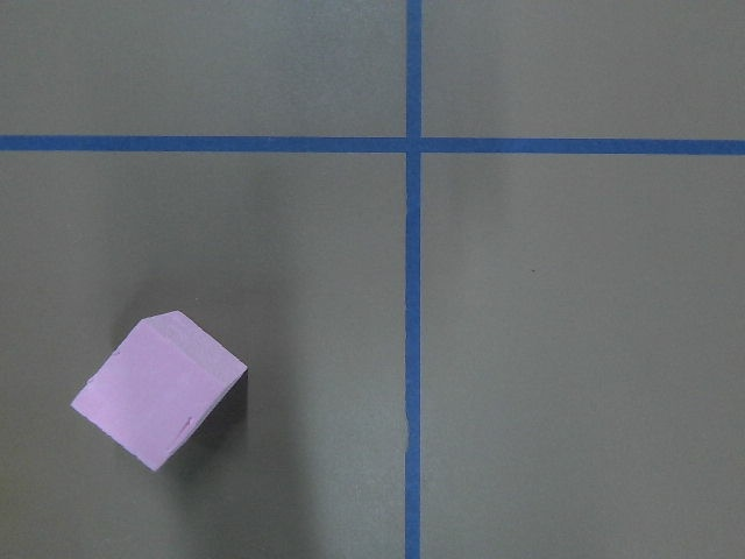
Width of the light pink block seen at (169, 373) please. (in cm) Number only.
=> 8.0
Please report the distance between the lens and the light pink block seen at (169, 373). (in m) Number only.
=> 0.293
